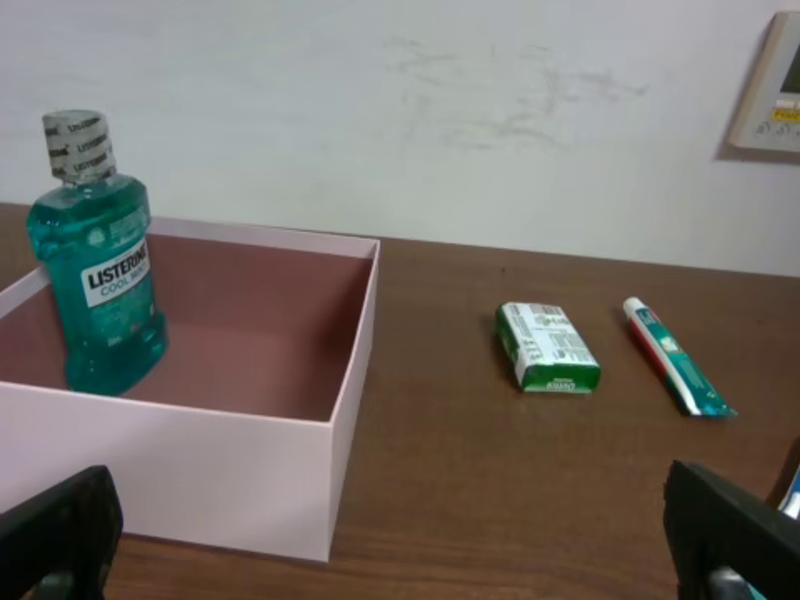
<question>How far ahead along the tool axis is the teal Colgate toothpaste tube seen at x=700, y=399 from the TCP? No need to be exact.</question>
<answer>25 cm</answer>
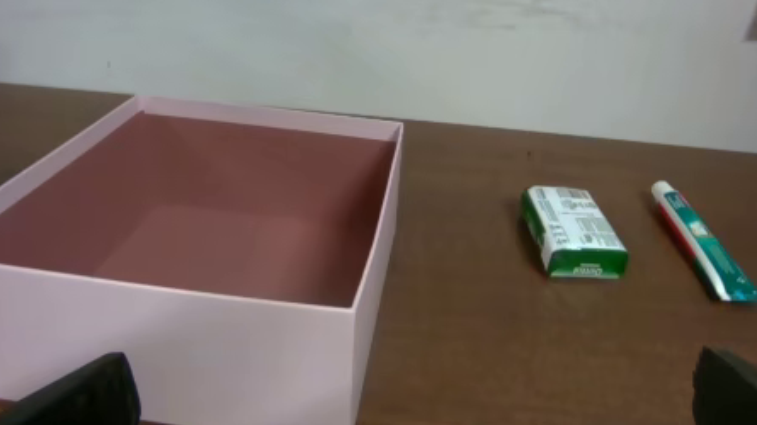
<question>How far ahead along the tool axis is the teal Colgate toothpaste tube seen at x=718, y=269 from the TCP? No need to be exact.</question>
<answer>27 cm</answer>
